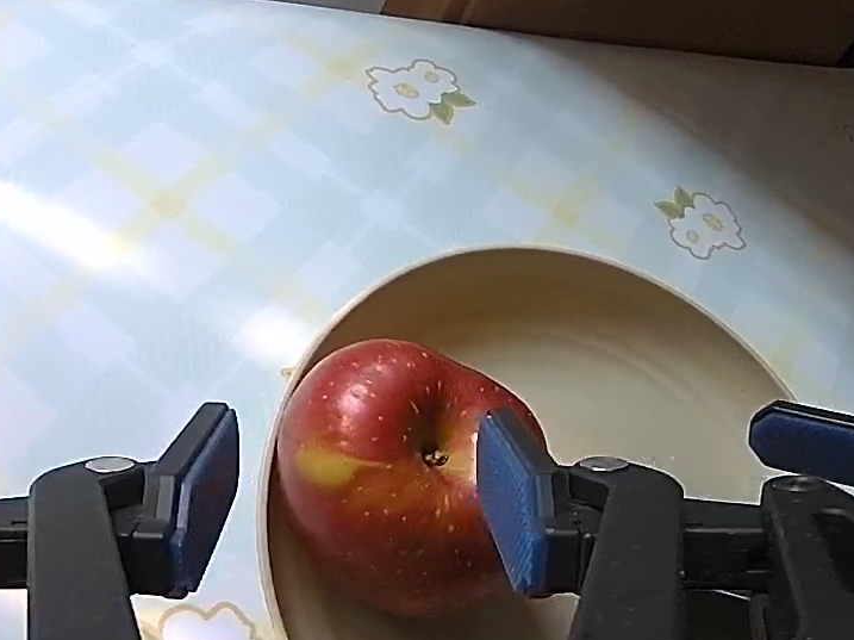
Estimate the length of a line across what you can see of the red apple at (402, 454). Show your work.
Actual size: about 6.3 cm
Endpoints: (365, 602), (430, 348)
Size in the image = sqrt((430 - 365)^2 + (602 - 348)^2) = 262 px
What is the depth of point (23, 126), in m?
0.30
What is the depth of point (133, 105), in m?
0.32
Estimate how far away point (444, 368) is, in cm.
20.8
